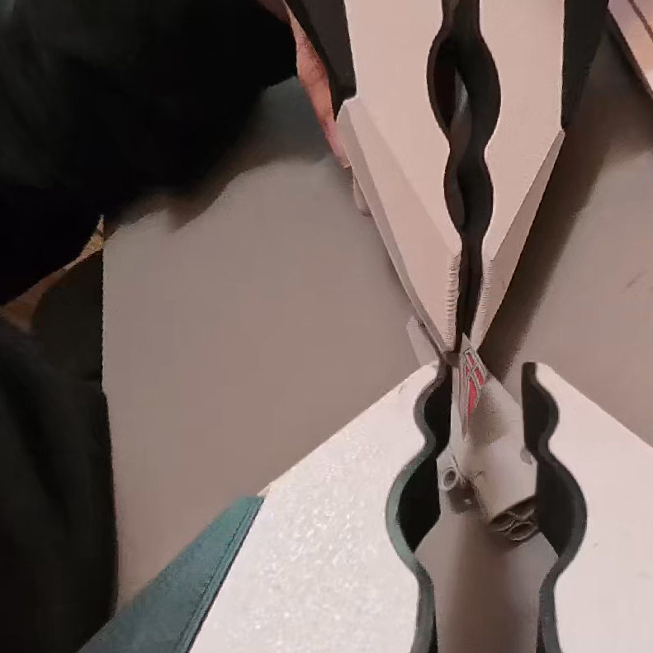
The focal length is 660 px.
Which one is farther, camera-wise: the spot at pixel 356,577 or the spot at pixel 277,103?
The spot at pixel 277,103
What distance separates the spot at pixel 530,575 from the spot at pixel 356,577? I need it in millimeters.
93 millimetres
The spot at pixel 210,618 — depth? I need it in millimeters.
77 millimetres
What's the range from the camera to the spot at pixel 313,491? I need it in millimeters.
95 millimetres
